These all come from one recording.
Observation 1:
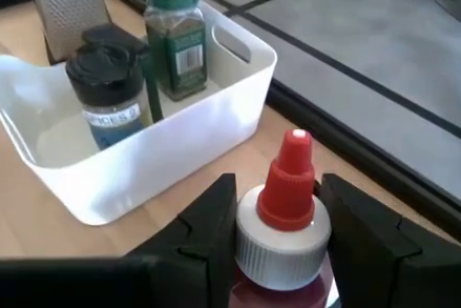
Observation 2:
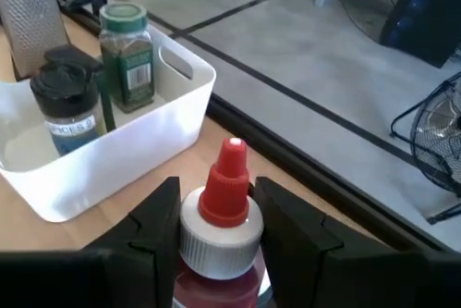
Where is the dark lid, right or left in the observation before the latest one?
Left.

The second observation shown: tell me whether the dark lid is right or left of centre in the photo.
Left.

